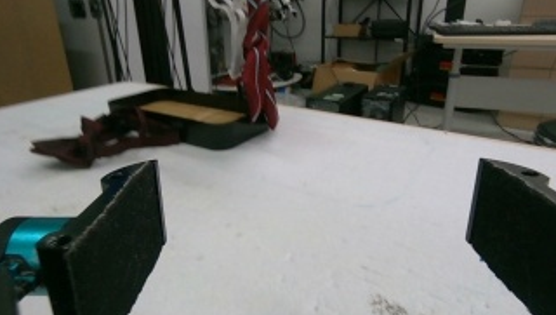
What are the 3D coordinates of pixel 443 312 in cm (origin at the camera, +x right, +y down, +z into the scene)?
(8.5, 7.9, 19.1)

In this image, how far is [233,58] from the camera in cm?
42.2

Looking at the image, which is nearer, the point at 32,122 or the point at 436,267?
the point at 436,267

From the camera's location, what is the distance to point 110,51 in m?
2.143

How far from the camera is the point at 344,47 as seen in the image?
3.407 meters

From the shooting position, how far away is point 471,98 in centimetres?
171.2

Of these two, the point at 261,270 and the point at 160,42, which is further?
the point at 160,42

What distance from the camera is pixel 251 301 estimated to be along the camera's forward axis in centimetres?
20.1

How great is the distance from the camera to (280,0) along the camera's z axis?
2956mm

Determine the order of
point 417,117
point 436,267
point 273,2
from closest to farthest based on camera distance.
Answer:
point 436,267
point 417,117
point 273,2

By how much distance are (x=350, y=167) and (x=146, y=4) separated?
1319mm

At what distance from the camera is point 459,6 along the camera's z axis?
65.13 inches

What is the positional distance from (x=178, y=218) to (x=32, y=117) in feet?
1.260

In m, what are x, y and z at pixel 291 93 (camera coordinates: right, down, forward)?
(0.112, -0.547, 3.234)

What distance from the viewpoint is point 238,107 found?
19.14 inches

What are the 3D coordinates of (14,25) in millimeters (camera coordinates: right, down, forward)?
(-1214, -609, 1734)

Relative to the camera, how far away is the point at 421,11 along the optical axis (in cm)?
296.6

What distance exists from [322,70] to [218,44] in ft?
3.314

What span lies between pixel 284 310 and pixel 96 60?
238.4 cm

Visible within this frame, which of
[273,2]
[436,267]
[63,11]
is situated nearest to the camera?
[436,267]

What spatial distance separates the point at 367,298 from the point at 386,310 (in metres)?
0.012

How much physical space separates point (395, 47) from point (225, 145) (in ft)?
9.932

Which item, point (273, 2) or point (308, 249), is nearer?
point (308, 249)
